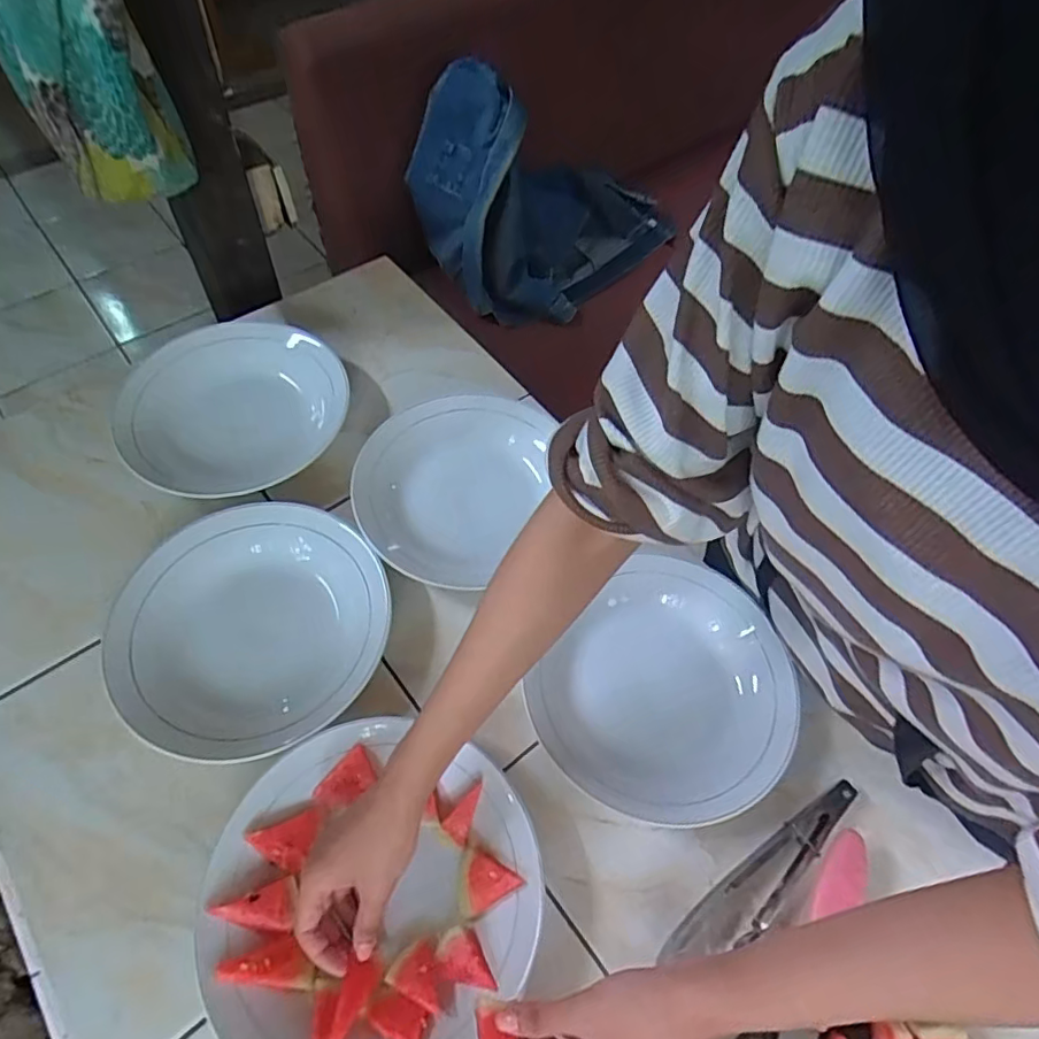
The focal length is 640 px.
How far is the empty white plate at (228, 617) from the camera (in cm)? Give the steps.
Edge pixels: (103, 634), (389, 632)
True size ≈ 24.2 cm
Size in pixels = √((389 − 103)² + (634 − 632)²) = 286 px
Distance from the camera = focal length × true size / size in pixels = 640 × 24.2 / 286 = 54.2 cm
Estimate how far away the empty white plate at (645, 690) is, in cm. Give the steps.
Edge pixels: (578, 616), (773, 789)
True size ≈ 21.9 cm
Size in pixels = √((773 − 578)² + (789 − 616)²) = 261 px
Distance from the camera = focal length × true size / size in pixels = 640 × 21.9 / 261 = 53.7 cm
